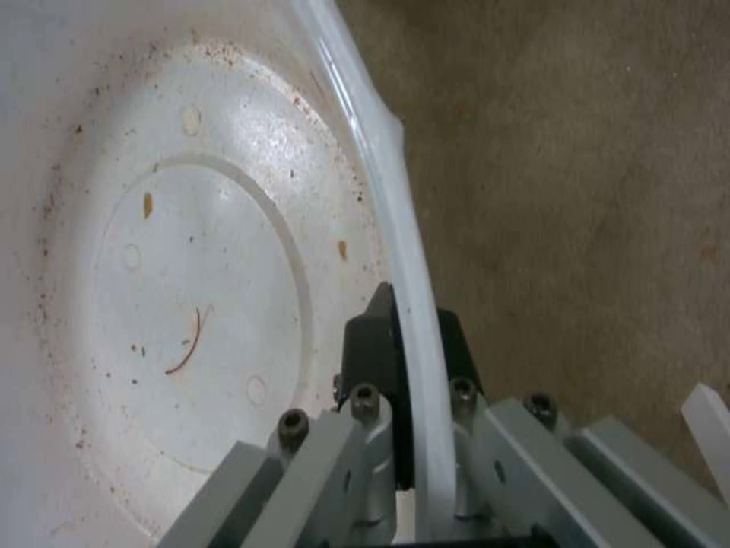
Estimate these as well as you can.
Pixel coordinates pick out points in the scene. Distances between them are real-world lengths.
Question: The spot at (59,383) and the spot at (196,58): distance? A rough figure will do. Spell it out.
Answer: Five inches

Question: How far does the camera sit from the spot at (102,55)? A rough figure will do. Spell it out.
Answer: Seven inches

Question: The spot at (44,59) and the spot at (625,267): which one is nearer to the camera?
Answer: The spot at (44,59)

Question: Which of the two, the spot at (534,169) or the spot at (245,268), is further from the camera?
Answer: The spot at (534,169)

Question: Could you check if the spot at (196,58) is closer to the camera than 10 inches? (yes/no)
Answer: Yes

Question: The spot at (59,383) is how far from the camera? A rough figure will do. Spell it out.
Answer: Seven inches

